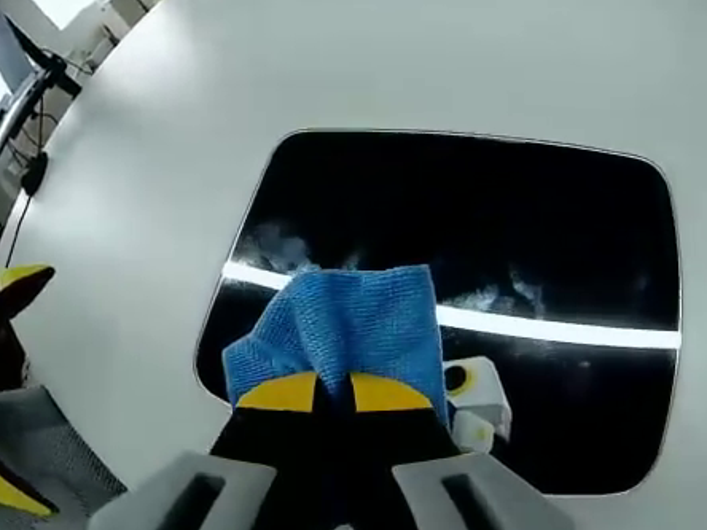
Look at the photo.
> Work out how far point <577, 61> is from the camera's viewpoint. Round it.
16 cm
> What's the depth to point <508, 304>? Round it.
13 cm
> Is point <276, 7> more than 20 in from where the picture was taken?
no
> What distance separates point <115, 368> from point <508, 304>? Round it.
23 cm
